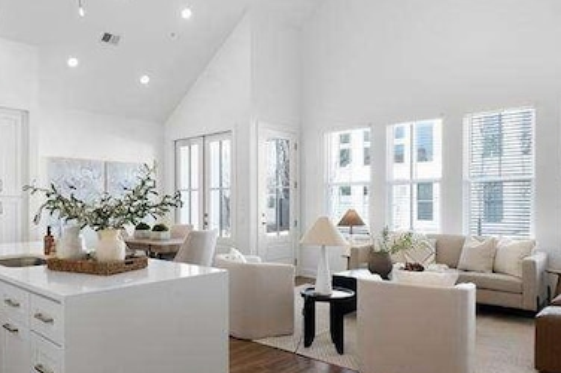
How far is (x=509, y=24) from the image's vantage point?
246 inches

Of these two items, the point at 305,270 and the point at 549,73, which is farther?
the point at 305,270

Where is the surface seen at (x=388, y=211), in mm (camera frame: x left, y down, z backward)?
(-1523, 368, -7125)

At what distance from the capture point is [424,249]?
6041 millimetres

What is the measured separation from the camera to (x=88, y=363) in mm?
1905

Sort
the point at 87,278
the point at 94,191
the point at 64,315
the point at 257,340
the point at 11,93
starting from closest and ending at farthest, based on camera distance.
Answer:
the point at 64,315, the point at 87,278, the point at 257,340, the point at 11,93, the point at 94,191

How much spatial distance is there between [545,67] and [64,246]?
18.7 ft

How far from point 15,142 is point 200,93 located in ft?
10.1

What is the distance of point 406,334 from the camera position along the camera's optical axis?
326cm

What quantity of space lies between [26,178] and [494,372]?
215 inches

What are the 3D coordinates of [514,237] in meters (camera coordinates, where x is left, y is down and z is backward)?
(-2.75, 0.63, -6.07)

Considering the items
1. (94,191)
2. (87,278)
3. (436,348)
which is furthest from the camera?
(94,191)

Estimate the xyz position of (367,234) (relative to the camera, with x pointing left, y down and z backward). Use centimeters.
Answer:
(-126, 73, -728)

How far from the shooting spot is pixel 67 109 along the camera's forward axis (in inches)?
275

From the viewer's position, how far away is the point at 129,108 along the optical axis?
25.3 ft

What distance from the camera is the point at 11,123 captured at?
5.68 metres

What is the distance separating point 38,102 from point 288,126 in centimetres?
375

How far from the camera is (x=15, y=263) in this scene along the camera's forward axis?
10.2 feet

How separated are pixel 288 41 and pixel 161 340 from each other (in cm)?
644

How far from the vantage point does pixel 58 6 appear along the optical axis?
5.55 meters

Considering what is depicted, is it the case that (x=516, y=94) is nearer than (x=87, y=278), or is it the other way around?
(x=87, y=278)

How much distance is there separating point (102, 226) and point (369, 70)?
5707 mm

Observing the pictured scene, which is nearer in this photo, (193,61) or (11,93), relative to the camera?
(11,93)
